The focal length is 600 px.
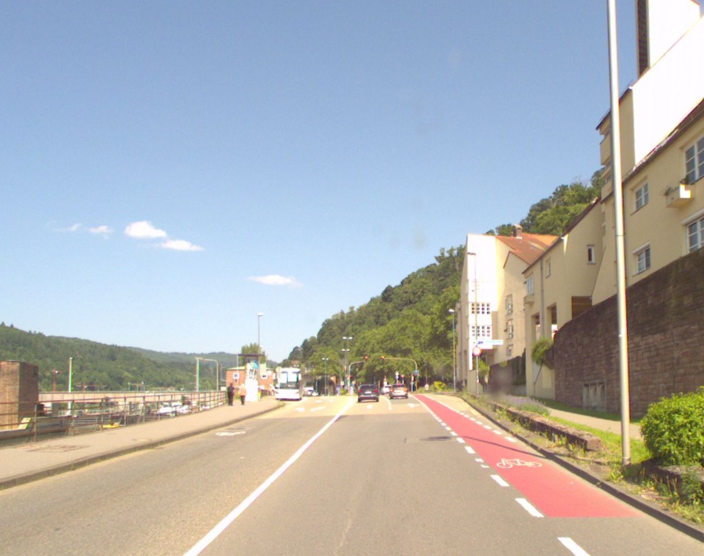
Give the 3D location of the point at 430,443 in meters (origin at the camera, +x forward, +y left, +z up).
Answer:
(13.88, -1.89, -3.92)

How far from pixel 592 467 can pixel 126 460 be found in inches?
382

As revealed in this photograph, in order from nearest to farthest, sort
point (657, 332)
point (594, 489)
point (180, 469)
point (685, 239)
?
point (594, 489)
point (180, 469)
point (657, 332)
point (685, 239)

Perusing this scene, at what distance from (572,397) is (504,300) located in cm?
4572

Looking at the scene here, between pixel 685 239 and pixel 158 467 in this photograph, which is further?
pixel 685 239

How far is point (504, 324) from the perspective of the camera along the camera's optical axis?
229 ft

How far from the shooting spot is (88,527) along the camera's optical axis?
6.52 metres

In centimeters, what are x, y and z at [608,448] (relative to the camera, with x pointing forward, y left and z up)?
(1036, -465, -304)

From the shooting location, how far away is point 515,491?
301 inches

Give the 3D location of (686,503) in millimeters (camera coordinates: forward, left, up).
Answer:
(6189, -3702, -2449)

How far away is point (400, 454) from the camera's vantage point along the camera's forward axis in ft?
39.8

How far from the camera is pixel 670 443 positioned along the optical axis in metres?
7.25

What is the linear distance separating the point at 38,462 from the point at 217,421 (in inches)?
531

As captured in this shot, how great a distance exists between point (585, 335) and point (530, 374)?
19571 millimetres

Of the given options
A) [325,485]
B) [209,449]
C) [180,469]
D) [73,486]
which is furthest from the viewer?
[209,449]

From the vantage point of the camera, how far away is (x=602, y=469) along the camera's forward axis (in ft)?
28.7

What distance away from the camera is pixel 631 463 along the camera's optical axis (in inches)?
337

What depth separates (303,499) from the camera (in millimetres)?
7602

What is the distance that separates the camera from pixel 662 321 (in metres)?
16.0

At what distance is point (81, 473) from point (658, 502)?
9820mm

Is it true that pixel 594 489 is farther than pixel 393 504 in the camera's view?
Yes

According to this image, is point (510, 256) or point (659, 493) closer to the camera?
point (659, 493)

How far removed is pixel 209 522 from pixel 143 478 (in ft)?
13.4
